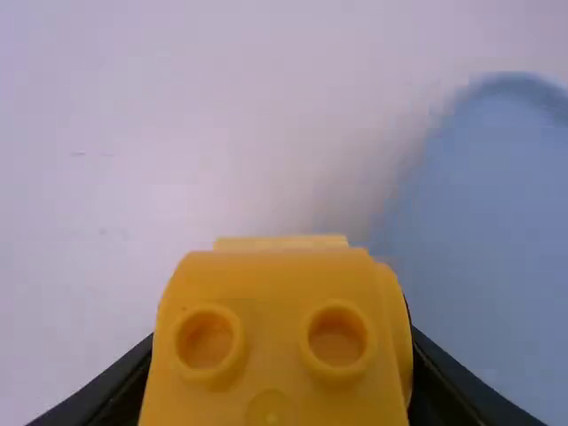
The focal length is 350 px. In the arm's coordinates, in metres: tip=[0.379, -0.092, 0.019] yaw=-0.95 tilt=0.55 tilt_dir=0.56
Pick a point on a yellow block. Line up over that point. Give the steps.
Yellow block: pixel (276, 382)
Spot straight below the gripper: (287, 344)
Error right in the picture ≈ -0.003 m
Error up in the picture ≈ 0.005 m (measured in the arm's xy plane; from this camera angle, the point appears below the landing spot)
Picture right, in the arm's axes = (cos(yaw), sin(yaw)) = (cos(-0.95), sin(-0.95)) = (0.582, -0.813)
Picture up, in the arm's axes = (-sin(yaw), cos(yaw)) = (0.813, 0.582)
Move = error right × picture right + error up × picture up = -0.003 × (0.582, -0.813) + 0.005 × (0.813, 0.582) = (0.002, 0.005) m
New position = tip + move = (0.379, -0.092) + (0.002, 0.005) = (0.381, -0.087) m
Distance to move = √(0.002² + 0.005²) = 0.005 m
Lined up to begin with (within 0.02 m)? 0.005 < 0.02, so yes
